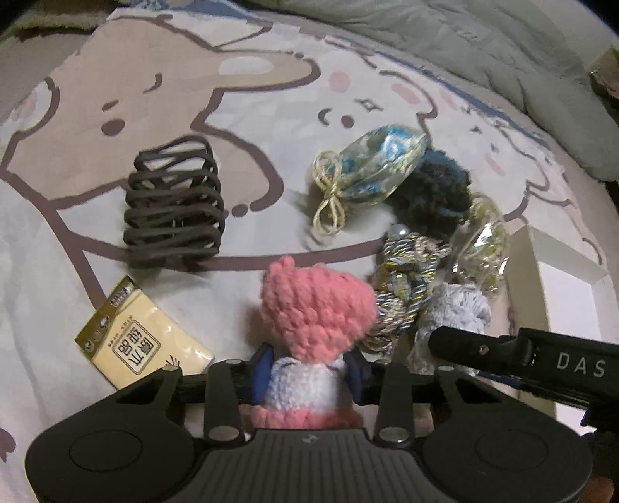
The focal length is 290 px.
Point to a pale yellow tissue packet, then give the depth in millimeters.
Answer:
(143,336), 138 millimeters

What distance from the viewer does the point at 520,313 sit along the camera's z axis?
0.787 ft

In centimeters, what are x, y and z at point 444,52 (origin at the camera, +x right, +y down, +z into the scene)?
(31.0, -52.7, 44.8)

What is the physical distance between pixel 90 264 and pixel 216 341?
108mm

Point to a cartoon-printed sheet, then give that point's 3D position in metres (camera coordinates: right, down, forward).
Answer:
(185, 77), at (-0.139, -0.232, 0.244)

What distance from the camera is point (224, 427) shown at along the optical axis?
64 millimetres

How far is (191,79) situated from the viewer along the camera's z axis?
0.245 m

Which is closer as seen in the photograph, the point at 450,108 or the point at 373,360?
the point at 373,360

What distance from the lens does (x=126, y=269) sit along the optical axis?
0.552 ft

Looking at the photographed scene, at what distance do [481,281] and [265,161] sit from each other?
0.703 feet

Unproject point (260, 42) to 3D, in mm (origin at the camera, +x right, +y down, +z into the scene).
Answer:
(-67, -328, 289)

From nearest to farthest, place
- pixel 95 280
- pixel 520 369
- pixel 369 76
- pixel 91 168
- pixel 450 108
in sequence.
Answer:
pixel 520 369 < pixel 95 280 < pixel 91 168 < pixel 369 76 < pixel 450 108

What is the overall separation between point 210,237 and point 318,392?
10.2 cm

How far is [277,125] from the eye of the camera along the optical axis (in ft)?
0.813

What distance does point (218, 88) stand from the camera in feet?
0.816

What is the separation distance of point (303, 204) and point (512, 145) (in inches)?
18.23

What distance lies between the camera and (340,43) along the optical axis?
12.73 inches

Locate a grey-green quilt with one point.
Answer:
(483, 58)

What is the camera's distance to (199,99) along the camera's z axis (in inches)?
9.38

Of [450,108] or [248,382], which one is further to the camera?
[450,108]
